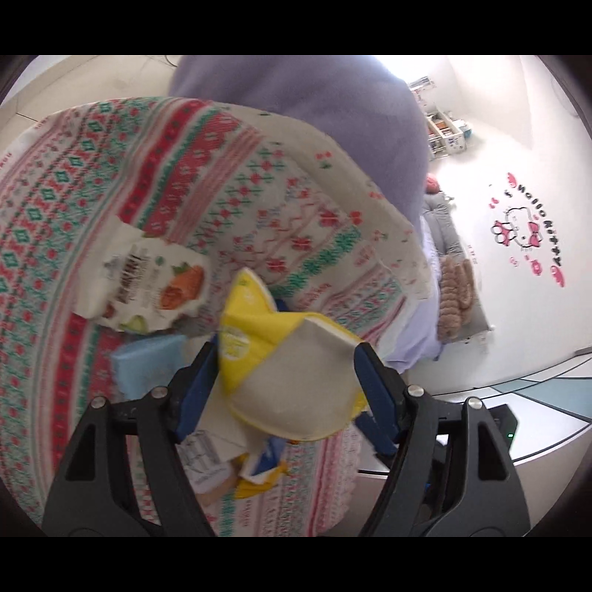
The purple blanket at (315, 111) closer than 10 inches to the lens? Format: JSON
{"result": true}
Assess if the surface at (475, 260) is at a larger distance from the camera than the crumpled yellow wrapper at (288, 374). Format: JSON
{"result": true}
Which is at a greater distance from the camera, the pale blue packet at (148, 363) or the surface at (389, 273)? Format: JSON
{"result": "surface at (389, 273)"}
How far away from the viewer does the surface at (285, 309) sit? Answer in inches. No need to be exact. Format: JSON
{"result_in": 9}
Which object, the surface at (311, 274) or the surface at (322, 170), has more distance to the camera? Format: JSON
{"result": "surface at (311, 274)"}
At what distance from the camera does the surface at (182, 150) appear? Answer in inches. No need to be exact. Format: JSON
{"result_in": 5}
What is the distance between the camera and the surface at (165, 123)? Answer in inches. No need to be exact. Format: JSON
{"result_in": 4}
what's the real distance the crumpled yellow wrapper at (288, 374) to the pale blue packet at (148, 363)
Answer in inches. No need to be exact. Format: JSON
{"result_in": 3}
